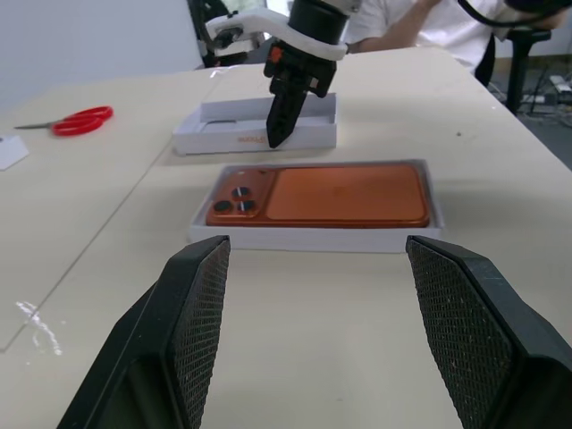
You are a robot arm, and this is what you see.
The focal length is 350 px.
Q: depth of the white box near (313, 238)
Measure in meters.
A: 0.244 m
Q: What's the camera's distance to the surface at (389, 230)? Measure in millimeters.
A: 229 mm
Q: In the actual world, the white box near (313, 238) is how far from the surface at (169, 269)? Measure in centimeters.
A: 17.4 cm
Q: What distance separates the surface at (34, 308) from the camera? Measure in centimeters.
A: 24.5 cm
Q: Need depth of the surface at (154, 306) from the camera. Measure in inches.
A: 2.6 in
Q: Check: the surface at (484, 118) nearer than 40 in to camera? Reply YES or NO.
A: YES
